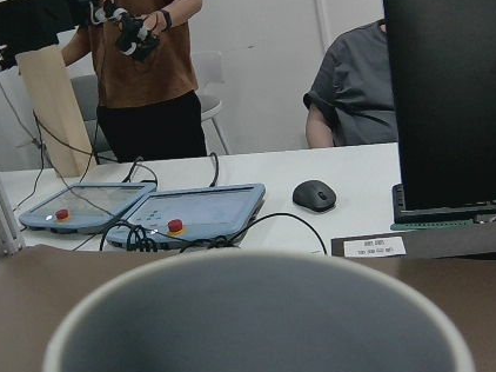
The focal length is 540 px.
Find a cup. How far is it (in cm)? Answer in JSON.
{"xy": [213, 346], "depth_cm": 14.7}
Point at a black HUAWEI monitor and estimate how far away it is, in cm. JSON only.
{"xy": [481, 4], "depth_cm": 59.2}
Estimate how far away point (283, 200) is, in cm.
114.0
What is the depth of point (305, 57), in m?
2.55
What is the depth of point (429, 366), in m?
0.12
